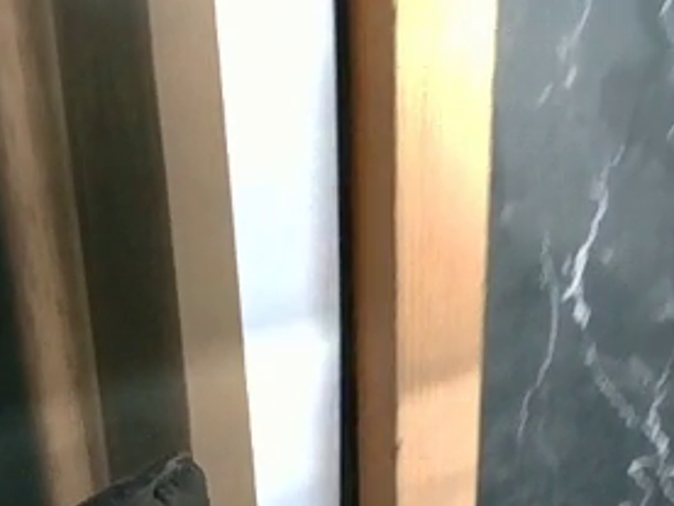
[request] Compute the depth of pixel (x=509, y=20) in camera coordinates. I need it in centimetres. Just the number.
[reply] 17.0
[request] depth from camera for pixel (x=540, y=157)
I need it in centimetres. Just the number.
[reply] 18.4
[request] Depth-wise, pixel (x=589, y=372) or pixel (x=135, y=128): which comes first?
[reply] pixel (x=135, y=128)
[request] Can you tell how far pixel (x=91, y=118) is from the camera, in centimetres? Just the number.
[reply] 15.6
[request] Does pixel (x=269, y=463) lie beyond 10 centimetres of the camera?
[reply] Yes
[request] Can you tell how far pixel (x=567, y=267) is from the camera, in centimetres? Just the number.
[reply] 19.5
